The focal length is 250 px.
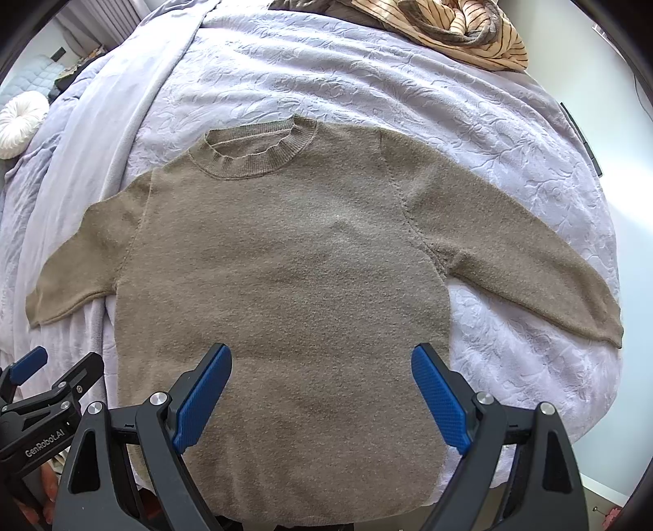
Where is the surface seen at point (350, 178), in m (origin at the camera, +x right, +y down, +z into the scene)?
(0.034, -0.113, 0.268)

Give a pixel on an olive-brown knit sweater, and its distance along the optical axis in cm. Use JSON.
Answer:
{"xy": [294, 278], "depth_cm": 24.7}

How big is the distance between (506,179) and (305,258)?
0.277m

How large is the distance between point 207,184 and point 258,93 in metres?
0.163

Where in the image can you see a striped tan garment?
(461, 29)

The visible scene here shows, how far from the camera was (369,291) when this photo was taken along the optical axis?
238mm

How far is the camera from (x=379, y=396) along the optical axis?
212 millimetres

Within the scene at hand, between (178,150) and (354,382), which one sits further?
(178,150)

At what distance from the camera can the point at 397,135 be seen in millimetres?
258

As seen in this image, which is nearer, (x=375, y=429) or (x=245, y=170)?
(x=375, y=429)

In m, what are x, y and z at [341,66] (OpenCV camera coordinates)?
(0.032, -0.316, 0.276)

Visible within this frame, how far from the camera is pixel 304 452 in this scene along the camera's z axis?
0.662ft

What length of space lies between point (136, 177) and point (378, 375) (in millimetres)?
424

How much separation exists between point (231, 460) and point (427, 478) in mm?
203

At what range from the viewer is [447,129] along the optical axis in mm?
264

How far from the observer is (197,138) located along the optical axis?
0.958 feet

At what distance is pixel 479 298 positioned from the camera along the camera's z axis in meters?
0.227

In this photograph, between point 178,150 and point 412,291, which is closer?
point 412,291

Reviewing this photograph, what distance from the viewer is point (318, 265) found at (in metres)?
0.247
